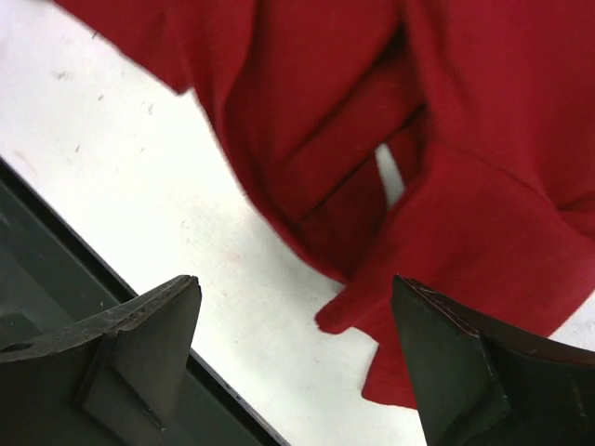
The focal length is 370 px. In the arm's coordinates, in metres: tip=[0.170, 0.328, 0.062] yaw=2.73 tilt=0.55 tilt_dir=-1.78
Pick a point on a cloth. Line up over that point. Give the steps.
Cloth: pixel (397, 62)
Where the gripper would land: (302, 223)
Error right in the image: about 0.044 m
Error up in the image: about 0.081 m
Image right, in the arm's axes = (cos(yaw), sin(yaw)) = (cos(2.73), sin(2.73)) = (-0.916, 0.400)
Image up, in the arm's axes = (-sin(yaw), cos(yaw)) = (-0.400, -0.916)
Move = error right * image right + error up * image up = 0.044 * (-0.916, 0.400) + 0.081 * (-0.400, -0.916) = (-0.073, -0.057) m
New position = tip + move = (0.170, 0.328) + (-0.073, -0.057) = (0.097, 0.271) m
Distance to move = sqrt((-0.073)^2 + (-0.057)^2) = 0.093 m
Already lined up (within 0.02 m)? 0.093 >= 0.02, so no
